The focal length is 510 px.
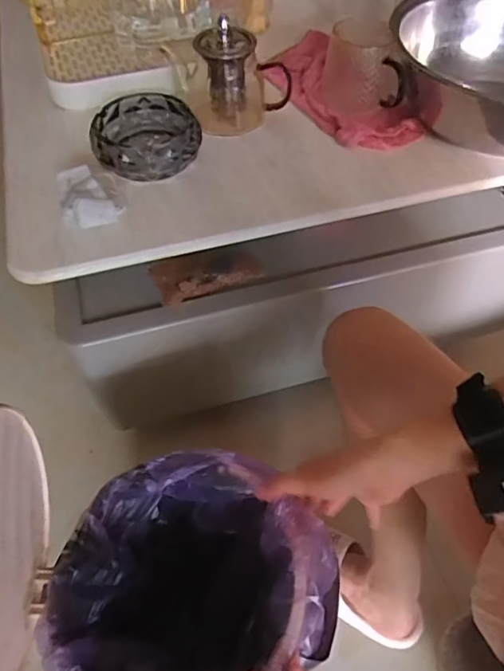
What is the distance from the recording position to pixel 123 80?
0.675 meters

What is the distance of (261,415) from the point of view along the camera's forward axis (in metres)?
0.914

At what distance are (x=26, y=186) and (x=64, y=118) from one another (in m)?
0.142

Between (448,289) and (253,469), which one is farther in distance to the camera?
(448,289)

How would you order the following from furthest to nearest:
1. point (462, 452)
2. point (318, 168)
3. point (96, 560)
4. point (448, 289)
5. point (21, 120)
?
1. point (448, 289)
2. point (21, 120)
3. point (318, 168)
4. point (96, 560)
5. point (462, 452)

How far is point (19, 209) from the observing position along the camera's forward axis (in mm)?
574

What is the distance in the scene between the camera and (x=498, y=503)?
1.184 feet

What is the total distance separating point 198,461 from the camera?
0.506 meters

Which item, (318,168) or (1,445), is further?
(318,168)

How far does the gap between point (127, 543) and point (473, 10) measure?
2.747 ft

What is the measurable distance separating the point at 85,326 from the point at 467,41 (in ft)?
2.217

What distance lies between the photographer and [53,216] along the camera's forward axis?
55.6 centimetres

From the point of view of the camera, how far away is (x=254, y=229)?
0.546 meters

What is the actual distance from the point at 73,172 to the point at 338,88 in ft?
1.196

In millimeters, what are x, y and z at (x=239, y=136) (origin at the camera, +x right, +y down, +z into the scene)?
(-16, -250, 644)

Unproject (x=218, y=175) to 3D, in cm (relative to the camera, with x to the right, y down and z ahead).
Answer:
(-3.9, -18.8, 60.3)

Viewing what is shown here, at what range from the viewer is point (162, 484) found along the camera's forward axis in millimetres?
498

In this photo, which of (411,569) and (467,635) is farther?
(411,569)

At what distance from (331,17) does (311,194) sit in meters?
0.463

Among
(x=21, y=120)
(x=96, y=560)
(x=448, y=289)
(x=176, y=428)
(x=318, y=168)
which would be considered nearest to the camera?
(x=96, y=560)

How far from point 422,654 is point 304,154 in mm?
697

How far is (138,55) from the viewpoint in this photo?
0.717 m

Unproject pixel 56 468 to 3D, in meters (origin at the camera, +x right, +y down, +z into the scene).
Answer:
(-0.330, 0.225, 0.864)
